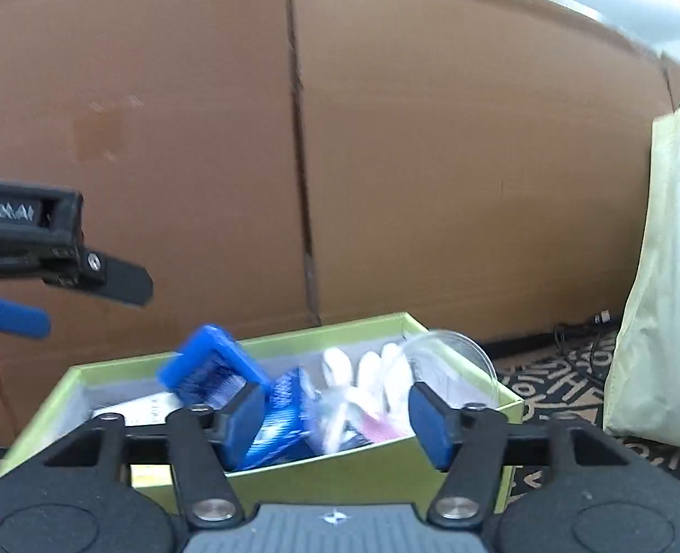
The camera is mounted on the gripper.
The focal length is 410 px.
Prompt: Could you estimate how far pixel 383,15 is from the camera? Roughly is fine.
Response: 36 centimetres

Prompt: What's the depth to pixel 513,24? Roughly is fine.
Response: 40 centimetres

Prompt: Which is closer: the tall cardboard wall at pixel 395,165, pixel 271,47?
Response: Pixel 271,47

